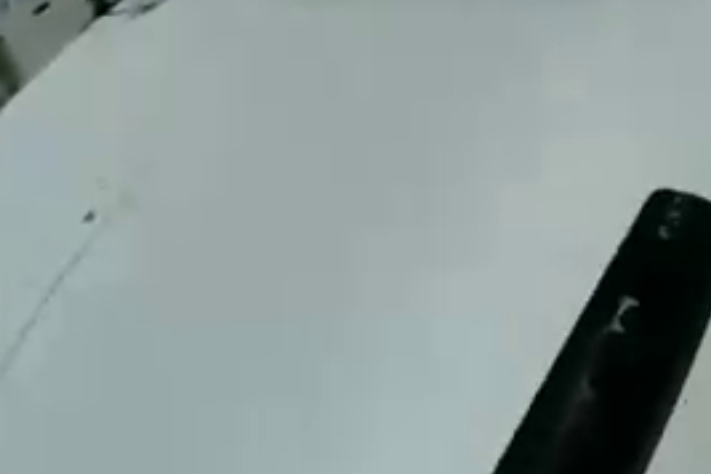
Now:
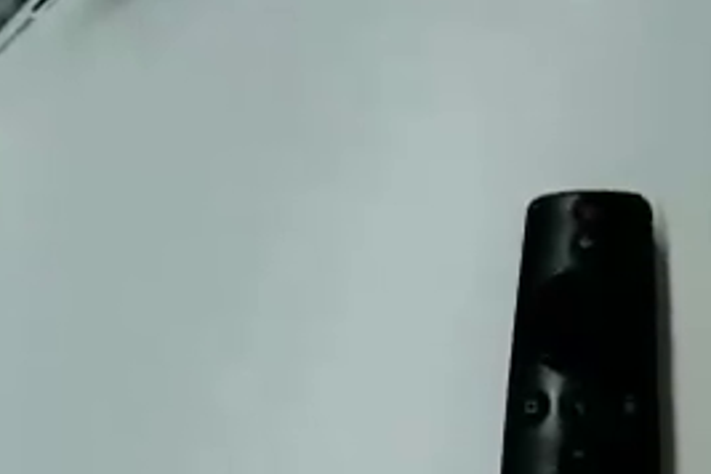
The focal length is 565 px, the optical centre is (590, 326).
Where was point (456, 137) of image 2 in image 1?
out of view
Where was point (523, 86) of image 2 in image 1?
out of view
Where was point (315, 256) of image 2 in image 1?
out of view
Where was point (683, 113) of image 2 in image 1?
out of view
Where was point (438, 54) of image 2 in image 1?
out of view
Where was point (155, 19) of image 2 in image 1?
[463, 8]
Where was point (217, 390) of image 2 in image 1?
out of view
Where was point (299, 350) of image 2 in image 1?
out of view
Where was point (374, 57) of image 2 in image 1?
out of view
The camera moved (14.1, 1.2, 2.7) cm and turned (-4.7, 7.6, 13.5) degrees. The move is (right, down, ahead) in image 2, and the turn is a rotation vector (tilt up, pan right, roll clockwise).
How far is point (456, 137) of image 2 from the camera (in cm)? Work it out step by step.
Match in image 1: out of view, so can't triangulate
Depth by eye: about 19.5 cm
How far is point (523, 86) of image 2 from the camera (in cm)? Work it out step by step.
Match in image 1: out of view, so can't triangulate
Depth by eye: about 20.7 cm
